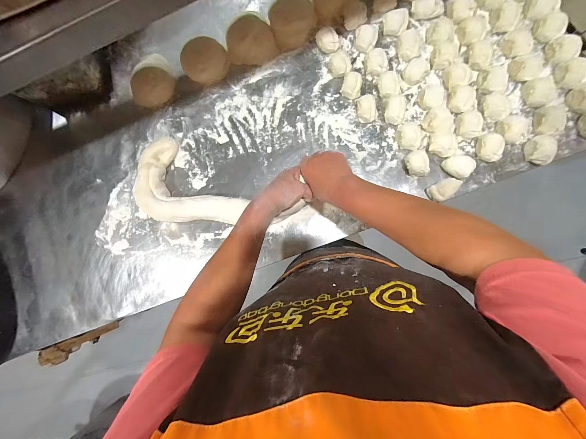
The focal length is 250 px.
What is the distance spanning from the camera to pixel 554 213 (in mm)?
1232

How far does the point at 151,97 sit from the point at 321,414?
26.47 inches

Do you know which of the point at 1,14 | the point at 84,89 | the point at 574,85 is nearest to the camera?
the point at 1,14

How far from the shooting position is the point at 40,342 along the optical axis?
0.596 metres

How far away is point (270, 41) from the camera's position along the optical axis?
0.571 meters

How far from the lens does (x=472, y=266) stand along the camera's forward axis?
244 millimetres

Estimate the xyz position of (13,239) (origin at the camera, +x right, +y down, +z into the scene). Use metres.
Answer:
(-0.684, 0.050, 0.609)

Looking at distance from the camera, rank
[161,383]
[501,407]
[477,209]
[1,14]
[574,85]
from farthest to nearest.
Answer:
1. [477,209]
2. [574,85]
3. [1,14]
4. [161,383]
5. [501,407]

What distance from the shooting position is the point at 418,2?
1.655 ft

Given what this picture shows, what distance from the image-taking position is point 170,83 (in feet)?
1.893

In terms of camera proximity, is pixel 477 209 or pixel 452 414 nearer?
pixel 452 414

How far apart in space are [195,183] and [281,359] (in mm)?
489

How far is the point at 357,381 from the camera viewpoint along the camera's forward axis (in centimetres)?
15.7

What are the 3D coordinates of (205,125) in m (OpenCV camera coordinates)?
(-0.206, -0.221, 0.584)

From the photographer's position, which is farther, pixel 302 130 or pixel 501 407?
pixel 302 130

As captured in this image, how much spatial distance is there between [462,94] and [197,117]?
0.571m

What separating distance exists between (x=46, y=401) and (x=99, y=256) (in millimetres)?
1428

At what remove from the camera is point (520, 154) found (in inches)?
19.79

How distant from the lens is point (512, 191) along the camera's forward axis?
1.319 meters

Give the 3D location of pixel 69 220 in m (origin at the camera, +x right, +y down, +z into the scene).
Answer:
(-0.548, 0.003, 0.609)

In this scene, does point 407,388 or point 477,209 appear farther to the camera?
point 477,209

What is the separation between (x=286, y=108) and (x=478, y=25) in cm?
40.6

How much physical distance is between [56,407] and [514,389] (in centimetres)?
203.7
